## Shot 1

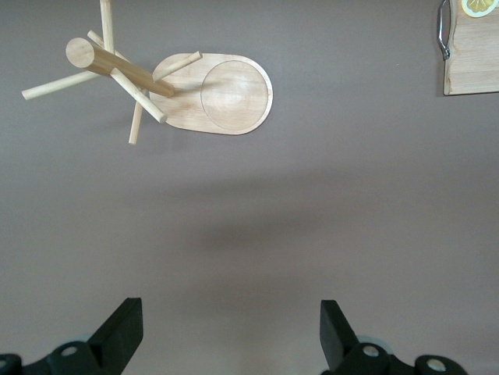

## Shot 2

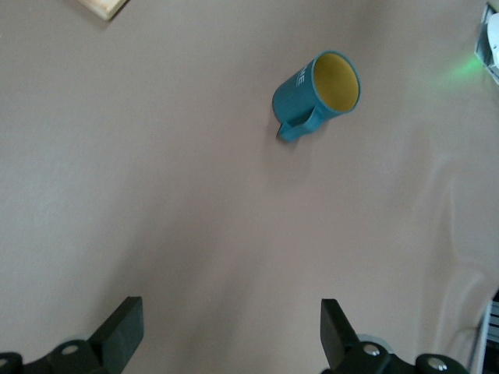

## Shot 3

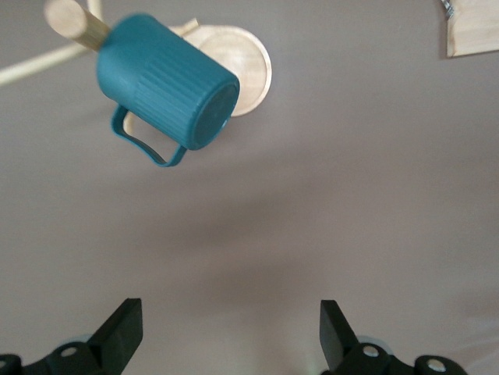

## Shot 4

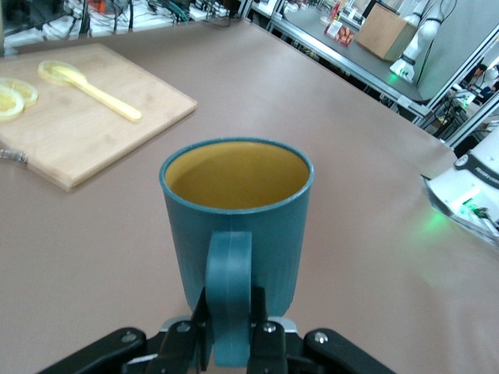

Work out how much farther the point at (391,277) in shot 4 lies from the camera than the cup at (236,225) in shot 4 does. 389mm
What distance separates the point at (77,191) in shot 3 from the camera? 515mm
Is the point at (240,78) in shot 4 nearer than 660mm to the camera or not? no
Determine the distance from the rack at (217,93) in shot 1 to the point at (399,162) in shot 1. 364mm
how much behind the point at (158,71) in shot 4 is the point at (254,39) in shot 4 558mm
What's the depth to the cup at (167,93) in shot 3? 235mm
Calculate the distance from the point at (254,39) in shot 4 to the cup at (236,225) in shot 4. 1268mm
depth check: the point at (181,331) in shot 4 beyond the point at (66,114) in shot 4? no
